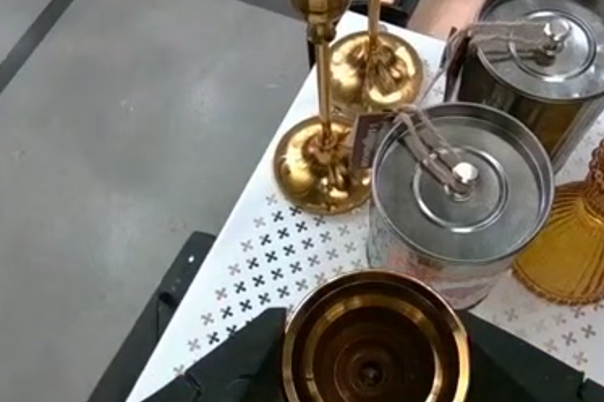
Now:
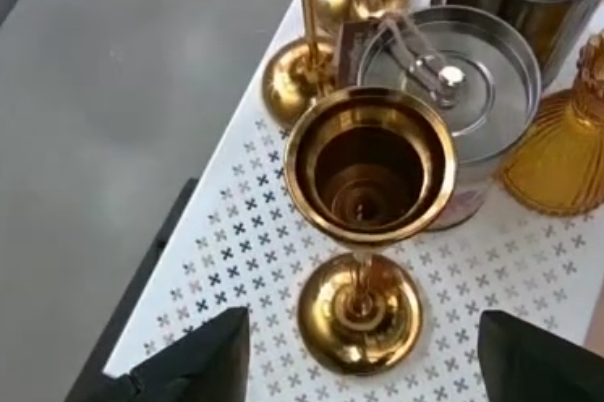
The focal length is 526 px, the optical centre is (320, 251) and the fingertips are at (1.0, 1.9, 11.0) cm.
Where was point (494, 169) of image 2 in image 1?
[506, 265]
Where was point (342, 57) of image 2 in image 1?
[356, 144]
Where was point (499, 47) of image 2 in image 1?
[512, 144]
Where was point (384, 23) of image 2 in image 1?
[399, 117]
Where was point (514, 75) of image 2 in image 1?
[527, 172]
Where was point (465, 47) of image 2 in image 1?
[479, 142]
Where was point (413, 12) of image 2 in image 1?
[427, 106]
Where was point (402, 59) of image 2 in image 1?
[416, 152]
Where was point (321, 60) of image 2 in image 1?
[334, 142]
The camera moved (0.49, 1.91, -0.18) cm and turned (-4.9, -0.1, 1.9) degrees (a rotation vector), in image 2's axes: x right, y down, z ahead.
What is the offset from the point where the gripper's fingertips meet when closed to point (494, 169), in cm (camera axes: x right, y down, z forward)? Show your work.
In image 1: (506, 265)
Lens distortion: small
Corrected for the turn = (506, 265) rotated by (4.9, 0.1, -1.9) degrees = (507, 214)
Parallax in y = 214 - 169 = 45 px
Pixels from centre = 214 - 251 = -37 px
Depth = (focal length * move down - pixels from centre * move ahead) / parallax = (526 * 1.91 - (-37) * (-0.18)) / 45 = (1004.66 - 6.66) / 45 = 998 / 45 = 22.2 cm
Right of the camera = (x - centre x) * depth / focal length = (494 - 320) * 22.2 / 526 = 7.3 cm
Down from the camera = (y - centre y) * depth / focal length = (169 - 251) * 22.2 / 526 = -3.5 cm
Offset = (right, down, depth) - fingertips = (7.3, -3.5, 22.2) - (1.0, 1.9, 11.0) = (6.3, -5.4, 11.2) cm
Between the fingers? no
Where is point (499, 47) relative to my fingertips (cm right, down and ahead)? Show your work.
In image 1: (512, 144)
Lens distortion: small
Corrected for the turn = (512, 144) rotated by (4.9, 0.1, -1.9) degrees = (513, 90)
Parallax in y = 90 - 47 = 43 px
Pixels from centre = 90 - 251 = -161 px
Depth = (focal length * move down - pixels from centre * move ahead) / parallax = (526 * 1.91 - (-161) * (-0.18)) / 43 = (1004.66 - 28.98) / 43 = 975.68 / 43 = 22.7 cm
Right of the camera = (x - centre x) * depth / focal length = (499 - 320) * 22.7 / 526 = 7.7 cm
Down from the camera = (y - centre y) * depth / focal length = (47 - 251) * 22.7 / 526 = -8.8 cm
Offset = (right, down, depth) - fingertips = (7.7, -8.8, 22.7) - (1.0, 1.9, 11.0) = (6.7, -10.7, 11.7) cm
Between the fingers? no
